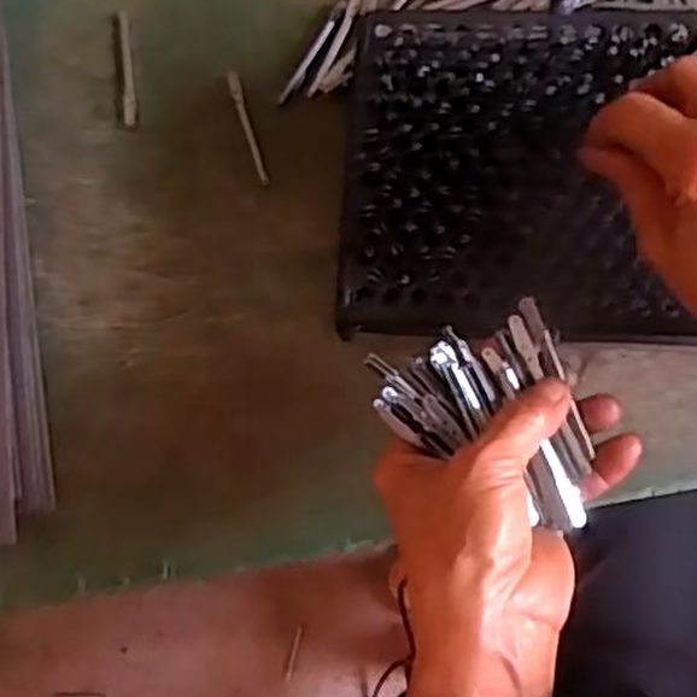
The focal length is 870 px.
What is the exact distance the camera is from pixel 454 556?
11.38 inches

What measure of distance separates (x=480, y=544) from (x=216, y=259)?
0.240 m

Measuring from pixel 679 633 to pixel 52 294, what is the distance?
37.8 cm

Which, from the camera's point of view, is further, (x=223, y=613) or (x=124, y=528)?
(x=223, y=613)

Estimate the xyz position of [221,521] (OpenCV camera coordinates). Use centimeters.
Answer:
(-6.3, 8.6, 43.3)

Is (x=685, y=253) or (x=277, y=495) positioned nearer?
(x=685, y=253)

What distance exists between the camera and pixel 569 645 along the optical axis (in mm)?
405

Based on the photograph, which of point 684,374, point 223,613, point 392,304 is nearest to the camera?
point 392,304

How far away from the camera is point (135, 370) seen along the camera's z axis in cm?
46.1

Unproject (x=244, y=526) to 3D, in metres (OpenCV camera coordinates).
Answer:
(-0.052, 0.088, 0.430)

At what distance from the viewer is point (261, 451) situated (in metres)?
0.438

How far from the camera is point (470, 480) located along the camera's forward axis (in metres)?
0.295

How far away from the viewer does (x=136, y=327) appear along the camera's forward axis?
466 mm

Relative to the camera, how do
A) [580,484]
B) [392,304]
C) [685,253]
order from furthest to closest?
[392,304] → [580,484] → [685,253]

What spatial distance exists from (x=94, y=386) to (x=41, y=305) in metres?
0.055

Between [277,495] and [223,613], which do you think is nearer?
[277,495]

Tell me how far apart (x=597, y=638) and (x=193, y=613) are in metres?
0.693

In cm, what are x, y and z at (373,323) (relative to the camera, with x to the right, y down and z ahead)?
(1.1, -1.1, 38.6)

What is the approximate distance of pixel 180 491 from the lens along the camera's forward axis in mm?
439

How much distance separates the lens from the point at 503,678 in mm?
284

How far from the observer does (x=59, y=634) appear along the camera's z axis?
1022 millimetres

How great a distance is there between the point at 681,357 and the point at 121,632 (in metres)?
0.811

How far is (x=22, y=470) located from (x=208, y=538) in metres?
0.100
